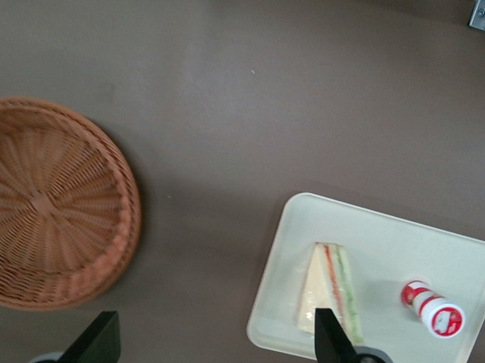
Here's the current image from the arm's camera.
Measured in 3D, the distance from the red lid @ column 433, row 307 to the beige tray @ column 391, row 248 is 0.107 m.
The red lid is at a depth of 0.448 m.
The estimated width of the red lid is 0.045 m.
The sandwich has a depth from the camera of 0.521 m.
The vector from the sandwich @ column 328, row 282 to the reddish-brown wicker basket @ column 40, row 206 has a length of 0.456 m.
